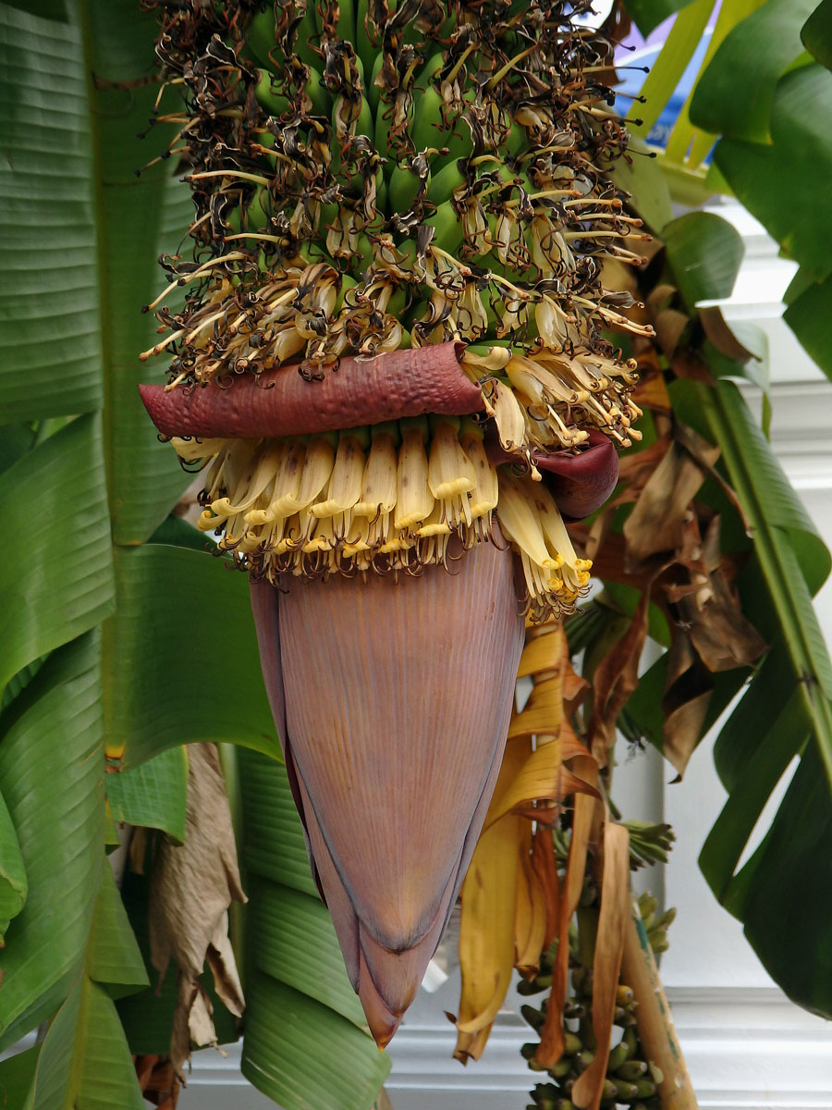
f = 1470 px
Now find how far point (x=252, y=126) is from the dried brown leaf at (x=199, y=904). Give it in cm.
70.3 cm

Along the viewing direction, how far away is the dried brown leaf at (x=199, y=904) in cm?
123.3 cm

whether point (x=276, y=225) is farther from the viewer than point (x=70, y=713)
No

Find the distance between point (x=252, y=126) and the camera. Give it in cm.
76.5 cm

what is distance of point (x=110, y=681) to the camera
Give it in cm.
104.0 cm

